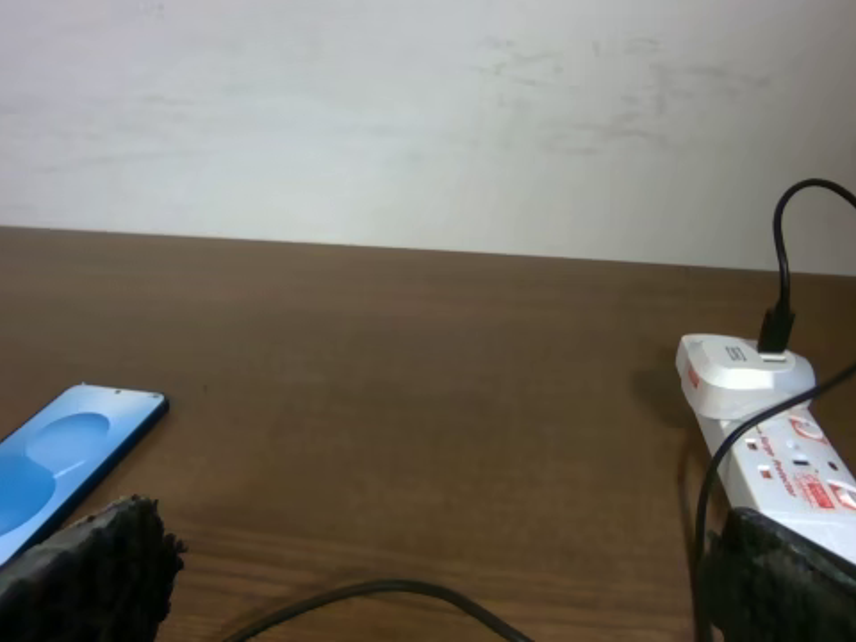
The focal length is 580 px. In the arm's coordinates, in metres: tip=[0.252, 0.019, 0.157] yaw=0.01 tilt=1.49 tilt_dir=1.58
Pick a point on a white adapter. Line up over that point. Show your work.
White adapter: pixel (783, 473)
Spot straight below the gripper: below the picture
Error right in the picture: about 0.184 m
Error up in the picture: about 0.164 m
Picture right, in the arm's axes = (cos(yaw), sin(yaw)) = (cos(0.01), sin(0.01)) = (1.000, 0.010)
Picture up, in the arm's axes = (-sin(yaw), cos(yaw)) = (-0.010, 1.000)
Move = error right * picture right + error up * picture up = 0.184 * (1.000, 0.010) + 0.164 * (-0.010, 1.000) = (0.182, 0.166) m
Goal = tip + move = (0.252, 0.019) + (0.182, 0.166) = (0.434, 0.185) m
Distance to move = sqrt(0.182^2 + 0.166^2) = 0.246 m
Lined up before moving (within 0.02 m)? 0.246 >= 0.02, so no
